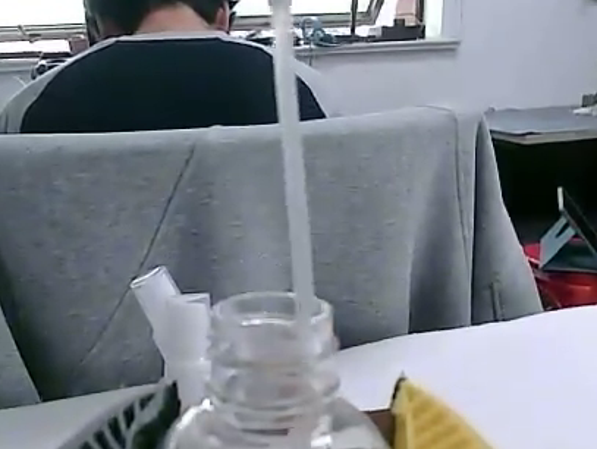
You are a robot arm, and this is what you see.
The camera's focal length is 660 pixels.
Depth of the spot at (373, 28) from the viewer?
2.57 metres.
How far away from the viewer does the spot at (330, 234) sit?
0.54 metres.
I'd like the distance from the camera to the spot at (414, 53).
2.55 metres.
depth from camera for the spot at (585, 21)
2.62 metres.
For my depth test, please say which of the spot at (342, 81) and the spot at (165, 160) is the farther object.
The spot at (342, 81).
